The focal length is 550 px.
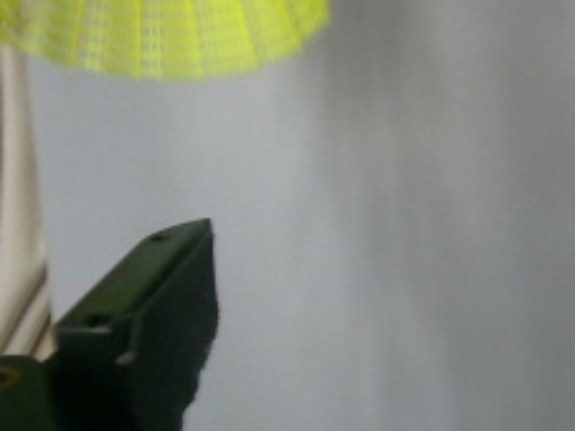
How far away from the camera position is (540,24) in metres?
0.201

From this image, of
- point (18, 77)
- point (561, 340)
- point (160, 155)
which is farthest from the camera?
point (18, 77)

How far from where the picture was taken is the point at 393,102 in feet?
0.682

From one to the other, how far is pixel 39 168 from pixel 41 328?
90 millimetres

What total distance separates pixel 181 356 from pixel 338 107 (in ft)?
0.477

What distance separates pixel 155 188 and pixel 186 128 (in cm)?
2.6

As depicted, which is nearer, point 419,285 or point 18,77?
point 419,285

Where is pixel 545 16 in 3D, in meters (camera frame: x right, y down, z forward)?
(0.099, -0.076, 0.201)

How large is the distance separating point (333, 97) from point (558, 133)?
8.7cm

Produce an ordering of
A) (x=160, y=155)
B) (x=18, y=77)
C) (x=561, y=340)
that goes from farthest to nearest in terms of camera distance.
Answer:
(x=18, y=77)
(x=160, y=155)
(x=561, y=340)

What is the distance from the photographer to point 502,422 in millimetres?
197

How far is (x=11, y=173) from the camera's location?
0.262 metres

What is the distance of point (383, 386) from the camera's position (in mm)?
204

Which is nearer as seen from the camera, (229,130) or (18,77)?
(229,130)

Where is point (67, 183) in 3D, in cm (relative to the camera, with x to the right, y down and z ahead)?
(-8.5, -1.2, 22.5)

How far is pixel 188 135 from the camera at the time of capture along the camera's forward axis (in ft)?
0.719

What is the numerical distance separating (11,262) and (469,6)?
0.227 meters

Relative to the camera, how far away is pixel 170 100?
0.724 ft

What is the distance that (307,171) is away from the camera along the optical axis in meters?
0.212

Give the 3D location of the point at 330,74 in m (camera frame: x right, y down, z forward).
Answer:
(0.017, -0.054, 0.212)

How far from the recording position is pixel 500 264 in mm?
200

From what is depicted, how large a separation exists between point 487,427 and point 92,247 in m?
0.166

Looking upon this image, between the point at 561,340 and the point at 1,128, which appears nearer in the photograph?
the point at 561,340
